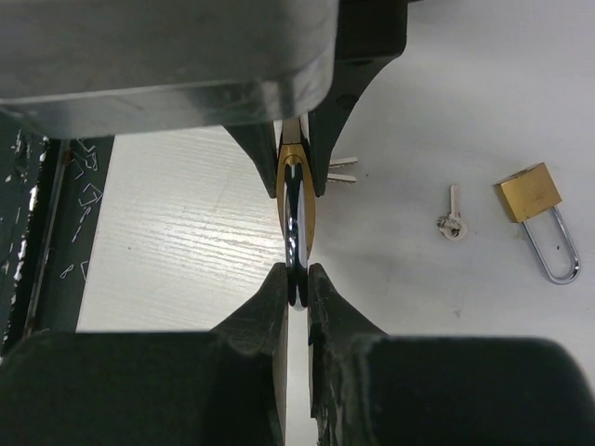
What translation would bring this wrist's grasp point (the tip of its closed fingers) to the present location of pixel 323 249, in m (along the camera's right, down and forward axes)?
(0.015, -0.005, 0.078)

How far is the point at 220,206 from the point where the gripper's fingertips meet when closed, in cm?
10.2

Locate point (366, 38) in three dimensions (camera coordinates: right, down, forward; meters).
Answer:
(0.015, -0.043, 0.082)

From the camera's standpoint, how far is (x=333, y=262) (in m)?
0.227

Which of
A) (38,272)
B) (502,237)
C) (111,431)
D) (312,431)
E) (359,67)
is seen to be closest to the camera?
(111,431)

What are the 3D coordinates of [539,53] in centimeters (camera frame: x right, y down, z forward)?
(14.8, -10.8, 22.3)

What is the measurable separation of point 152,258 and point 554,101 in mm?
271

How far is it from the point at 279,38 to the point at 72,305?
0.909ft

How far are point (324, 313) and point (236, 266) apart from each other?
0.146 metres

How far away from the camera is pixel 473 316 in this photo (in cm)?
22.2

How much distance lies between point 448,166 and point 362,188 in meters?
0.055

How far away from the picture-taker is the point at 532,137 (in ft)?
0.729

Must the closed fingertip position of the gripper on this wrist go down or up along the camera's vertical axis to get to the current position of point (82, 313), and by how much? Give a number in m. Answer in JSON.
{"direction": "down", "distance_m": 0.038}

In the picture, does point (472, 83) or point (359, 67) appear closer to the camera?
point (359, 67)

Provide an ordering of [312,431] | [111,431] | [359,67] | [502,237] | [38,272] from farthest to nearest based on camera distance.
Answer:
[38,272], [502,237], [359,67], [312,431], [111,431]

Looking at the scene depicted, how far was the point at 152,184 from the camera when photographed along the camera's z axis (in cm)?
23.5

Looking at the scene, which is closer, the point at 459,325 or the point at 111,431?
the point at 111,431

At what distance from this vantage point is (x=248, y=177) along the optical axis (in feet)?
0.760

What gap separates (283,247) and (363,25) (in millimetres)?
162

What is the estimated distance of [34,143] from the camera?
0.239 m

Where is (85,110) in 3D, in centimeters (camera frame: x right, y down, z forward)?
(-2.5, -1.4, 4.2)

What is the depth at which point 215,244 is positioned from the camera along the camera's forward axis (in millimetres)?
232

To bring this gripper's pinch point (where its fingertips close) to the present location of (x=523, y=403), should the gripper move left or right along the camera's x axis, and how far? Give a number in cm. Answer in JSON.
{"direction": "right", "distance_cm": 1.9}

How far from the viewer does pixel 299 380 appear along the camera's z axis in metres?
0.105

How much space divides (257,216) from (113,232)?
96 mm

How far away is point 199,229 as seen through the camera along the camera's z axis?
23.3cm
